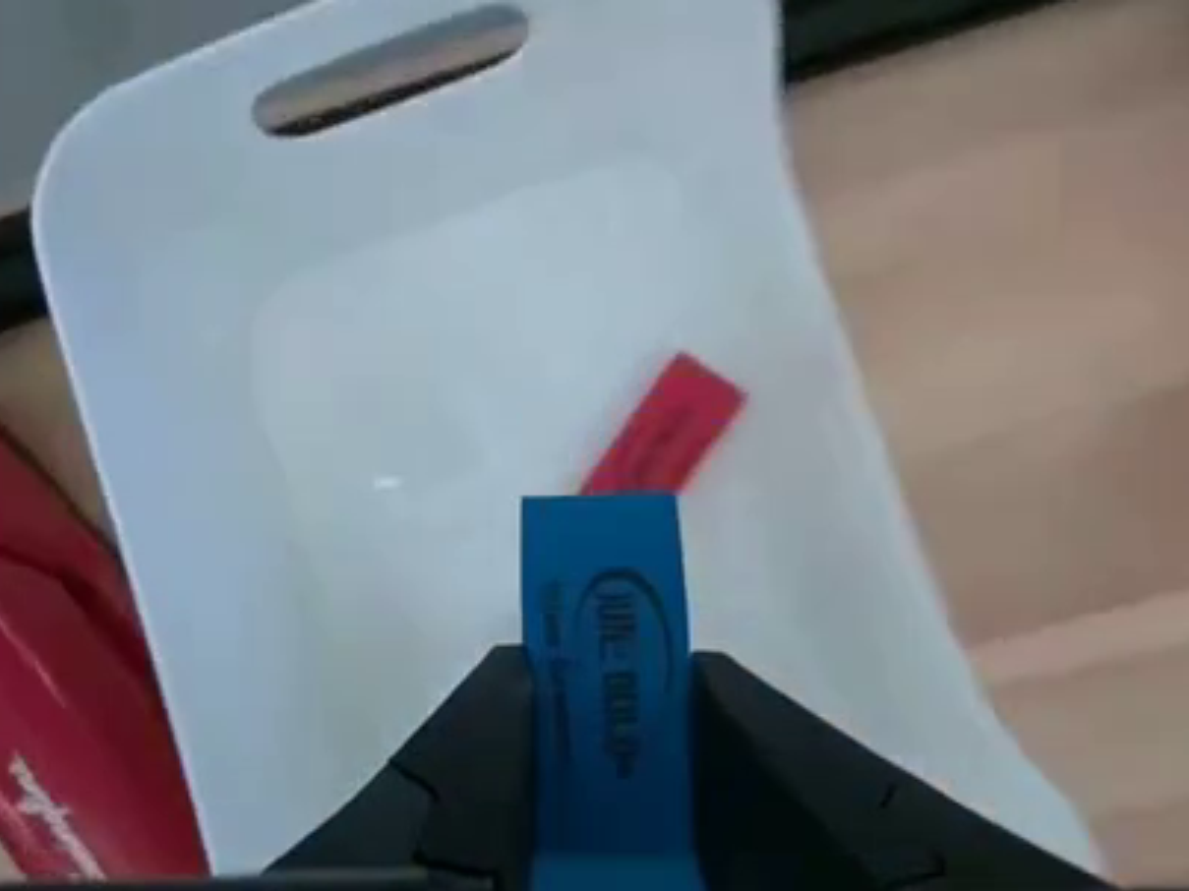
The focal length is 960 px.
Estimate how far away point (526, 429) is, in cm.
23.9
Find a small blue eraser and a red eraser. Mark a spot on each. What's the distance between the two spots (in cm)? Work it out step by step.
Small blue eraser: at (603, 573), depth ≈ 10.5 cm
Red eraser: at (688, 408), depth ≈ 22.9 cm
Offset in the image plane ≈ 4.6 cm
Depth offset = 22.9 - 10.5 = 12.4 cm
Straight-line distance = sqrt(offset in the image plane^2 + depth offset^2) = sqrt(4.6^2 + 12.4^2) = 13.2 cm
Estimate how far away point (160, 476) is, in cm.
18.4
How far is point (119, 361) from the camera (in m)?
0.183
